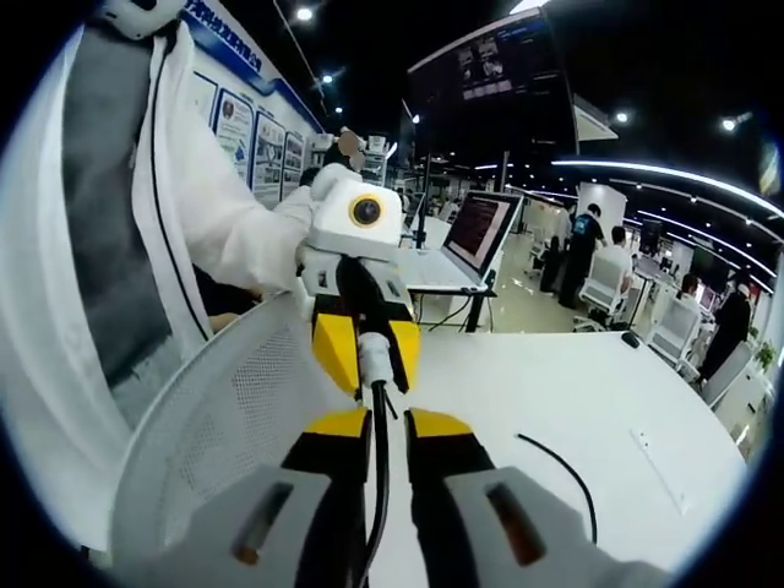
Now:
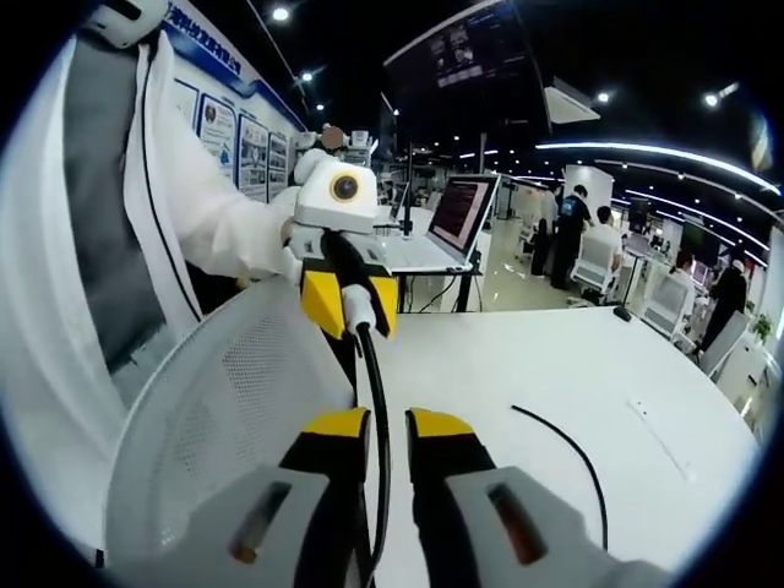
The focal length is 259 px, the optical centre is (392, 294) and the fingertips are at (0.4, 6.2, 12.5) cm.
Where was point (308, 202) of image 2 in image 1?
[324, 225]
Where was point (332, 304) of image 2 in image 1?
[346, 356]
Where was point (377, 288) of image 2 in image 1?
[397, 334]
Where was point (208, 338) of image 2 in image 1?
[216, 358]
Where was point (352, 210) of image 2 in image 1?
[372, 235]
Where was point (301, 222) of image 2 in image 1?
[316, 247]
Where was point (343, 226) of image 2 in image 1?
[362, 252]
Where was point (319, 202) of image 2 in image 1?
[336, 226]
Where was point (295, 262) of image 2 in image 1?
[307, 298]
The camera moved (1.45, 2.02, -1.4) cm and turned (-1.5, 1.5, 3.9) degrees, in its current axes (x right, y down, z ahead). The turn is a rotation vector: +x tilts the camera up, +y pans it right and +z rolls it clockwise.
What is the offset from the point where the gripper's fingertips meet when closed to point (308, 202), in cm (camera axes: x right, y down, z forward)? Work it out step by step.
Same point in image 1: (324, 225)
Lens distortion: too large to triangulate
Depth ≈ 20.6 cm
Right of the camera ≈ -7.4 cm
Down from the camera ≈ -8.0 cm
From the fingertips = (right, down, depth) − fingertips = (-7.4, -8.0, 20.6) − (0.4, 6.2, 12.5) = (-7.8, -14.2, 8.1) cm
Would closing now pinch that exact spot? no
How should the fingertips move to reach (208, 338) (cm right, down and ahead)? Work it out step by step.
Same point in image 1: (216, 358)
Lens distortion: too large to triangulate
Depth ≈ 17.9 cm
Right of the camera ≈ -15.8 cm
Down from the camera ≈ 3.8 cm
From the fingertips = (right, down, depth) − fingertips = (-15.8, 3.8, 17.9) − (0.4, 6.2, 12.5) = (-16.2, -2.4, 5.4) cm
Would closing now pinch that exact spot? no
